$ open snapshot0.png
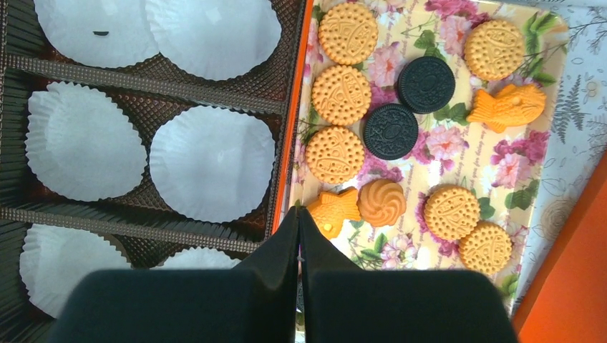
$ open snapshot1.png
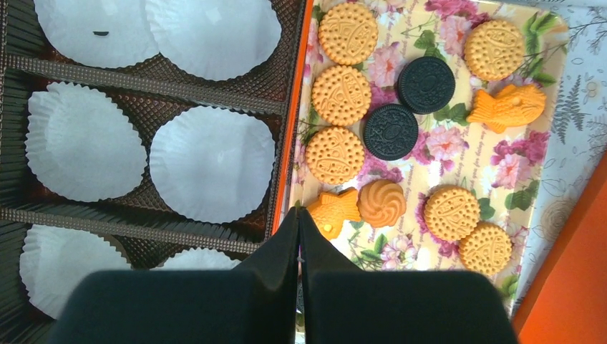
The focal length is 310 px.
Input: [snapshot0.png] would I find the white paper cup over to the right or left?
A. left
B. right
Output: A. left
